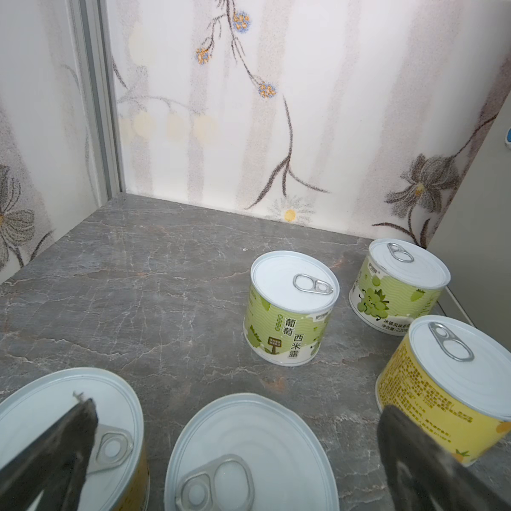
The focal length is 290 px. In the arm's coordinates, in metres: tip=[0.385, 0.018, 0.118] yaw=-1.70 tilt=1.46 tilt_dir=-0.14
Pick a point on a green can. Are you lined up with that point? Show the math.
Green can: at (294, 286)
Where the gripper would land if lowered vertically: (220, 486)
Offset right in the picture: about 0.058 m
Offset up in the picture: about 0.132 m
Picture right, in the arm's axes = (cos(yaw), sin(yaw)) = (cos(-1.70), sin(-1.70)) = (-0.129, -0.992)
Picture up, in the arm's axes = (-sin(yaw), cos(yaw)) = (0.992, -0.129)
Move = offset right * picture right + offset up * picture up = 0.058 * (-0.129, -0.992) + 0.132 * (0.992, -0.129) = (0.123, -0.075) m
Target = tip + move = (0.385, 0.018) + (0.123, -0.075) = (0.508, -0.057) m
Distance to move = sqrt(0.123^2 + (-0.075)^2) = 0.144 m
Lined up (within 0.02 m)? 0.144 >= 0.02, so no
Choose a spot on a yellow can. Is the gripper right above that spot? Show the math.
Yellow can: at (453, 378)
Where the gripper would land if lowered vertically: (220, 486)
Offset right in the picture: about 0.146 m
Offset up in the picture: about 0.057 m
Picture right, in the arm's axes = (cos(yaw), sin(yaw)) = (cos(-1.70), sin(-1.70)) = (-0.129, -0.992)
Picture up, in the arm's axes = (-sin(yaw), cos(yaw)) = (0.992, -0.129)
Move = offset right * picture right + offset up * picture up = 0.146 * (-0.129, -0.992) + 0.057 * (0.992, -0.129) = (0.038, -0.152) m
Target = tip + move = (0.385, 0.018) + (0.038, -0.152) = (0.423, -0.134) m
Distance to move = sqrt(0.038^2 + (-0.152)^2) = 0.157 m
Lined up (within 0.02 m)? 0.157 >= 0.02, so no
